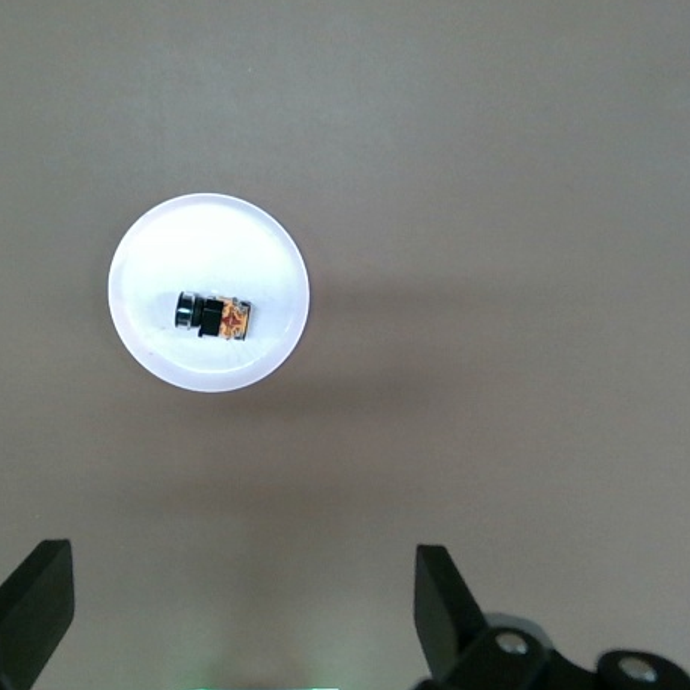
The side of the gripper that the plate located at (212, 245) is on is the left.
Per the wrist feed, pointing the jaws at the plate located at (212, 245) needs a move up.
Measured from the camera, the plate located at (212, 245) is 0.545 m away.
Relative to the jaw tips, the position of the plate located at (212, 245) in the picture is higher.
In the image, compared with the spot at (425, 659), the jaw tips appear higher.
